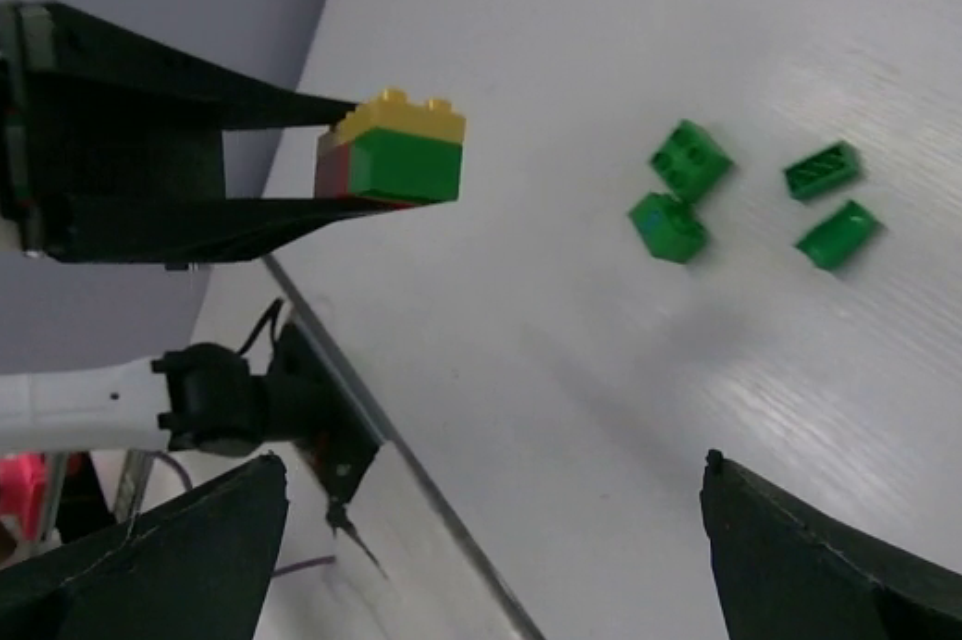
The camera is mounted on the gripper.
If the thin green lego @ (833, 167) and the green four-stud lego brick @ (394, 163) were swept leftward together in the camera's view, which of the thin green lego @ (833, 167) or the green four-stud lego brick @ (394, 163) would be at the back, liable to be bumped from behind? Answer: The thin green lego
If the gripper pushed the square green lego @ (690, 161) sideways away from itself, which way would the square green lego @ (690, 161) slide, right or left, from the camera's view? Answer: Right
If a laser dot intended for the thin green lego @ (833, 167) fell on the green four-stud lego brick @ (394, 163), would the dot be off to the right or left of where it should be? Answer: Left
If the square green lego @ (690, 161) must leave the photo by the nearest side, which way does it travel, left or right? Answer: Right
